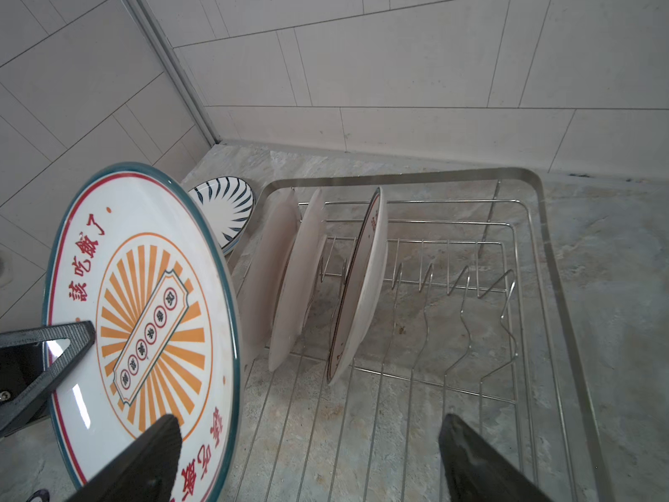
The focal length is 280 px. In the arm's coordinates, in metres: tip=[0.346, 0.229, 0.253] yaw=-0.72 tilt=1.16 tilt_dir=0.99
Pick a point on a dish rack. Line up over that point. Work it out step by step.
Dish rack: pixel (457, 350)
Going straight down, the gripper lands at: (372, 484)
Offset right in the picture: about 0.111 m
Offset up in the picture: about 0.109 m
Picture right, in the arm's axes = (cos(yaw), sin(yaw)) = (cos(-0.72), sin(-0.72)) = (0.752, -0.659)
Picture up, in the arm's axes = (-sin(yaw), cos(yaw)) = (0.659, 0.752)
Move = offset right * picture right + offset up * picture up = 0.111 * (0.752, -0.659) + 0.109 * (0.659, 0.752) = (0.155, 0.009) m
Goal = tip + move = (0.346, 0.229) + (0.155, 0.009) = (0.501, 0.238) m
Distance to move = sqrt(0.155^2 + 0.009^2) = 0.155 m
Lined up before moving (within 0.02 m)? 0.155 >= 0.02, so no
